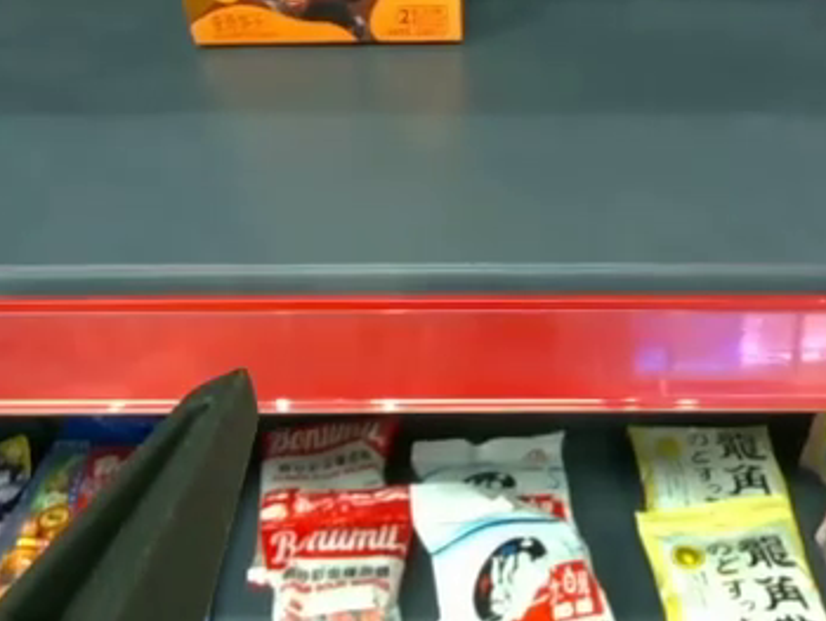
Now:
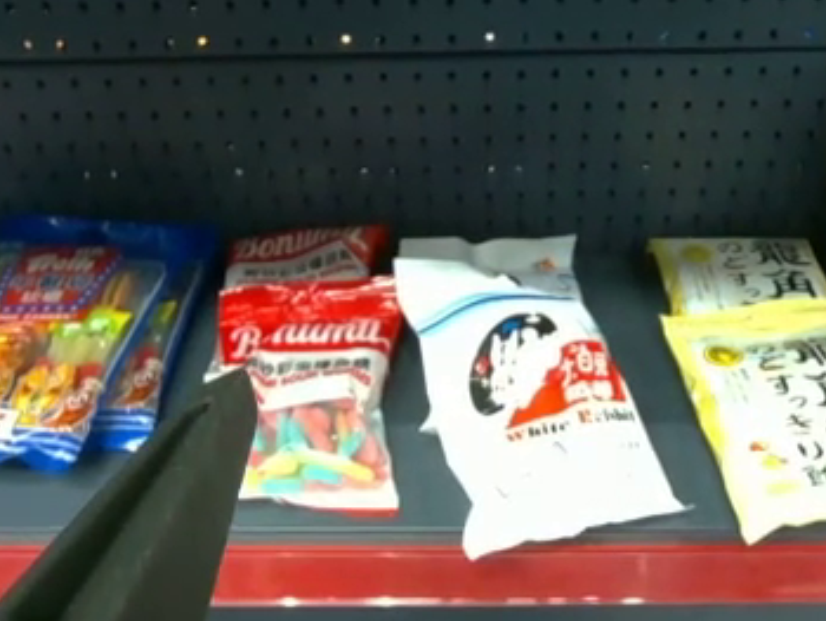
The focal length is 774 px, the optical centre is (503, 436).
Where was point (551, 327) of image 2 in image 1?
[541, 550]
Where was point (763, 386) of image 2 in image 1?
[719, 590]
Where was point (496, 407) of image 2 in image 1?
[496, 617]
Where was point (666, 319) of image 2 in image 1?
[640, 516]
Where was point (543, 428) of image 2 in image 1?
out of view
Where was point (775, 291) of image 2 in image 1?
[734, 487]
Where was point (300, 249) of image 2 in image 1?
[327, 444]
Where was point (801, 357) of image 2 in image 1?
[752, 560]
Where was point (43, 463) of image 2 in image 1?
out of view
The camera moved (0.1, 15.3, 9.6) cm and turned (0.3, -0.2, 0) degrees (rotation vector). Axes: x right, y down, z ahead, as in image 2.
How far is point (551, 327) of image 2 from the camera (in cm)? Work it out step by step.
Same point in image 1: (541, 550)
Lens distortion: small
With the camera's turn undone = (541, 550) rotated by (-0.3, 0.2, 0) degrees = (544, 554)
Shift in y = 554 − 327 = 227 px
Pixels from centre = 554 − 436 = 118 px
Depth = (focal length × move down − pixels from centre × move ahead) ÷ shift = (774 × 15.3 − 118 × 9.6) ÷ 227 = (11842.2 − 1132.8) ÷ 227 = 10709.4 ÷ 227 = 47.2 cm
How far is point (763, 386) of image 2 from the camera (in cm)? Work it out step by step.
Same point in image 1: (719, 590)
Lens distortion: small
With the camera's turn undone = (719, 590) rotated by (-0.3, 0.2, 0) degrees = (722, 594)
Shift in y = 594 − 386 = 208 px
Pixels from centre = 594 − 436 = 158 px
Depth = (focal length × move down − pixels from centre × move ahead) ÷ shift = (774 × 15.3 − 158 × 9.6) ÷ 208 = (11842.2 − 1516.8) ÷ 208 = 10325.4 ÷ 208 = 49.6 cm
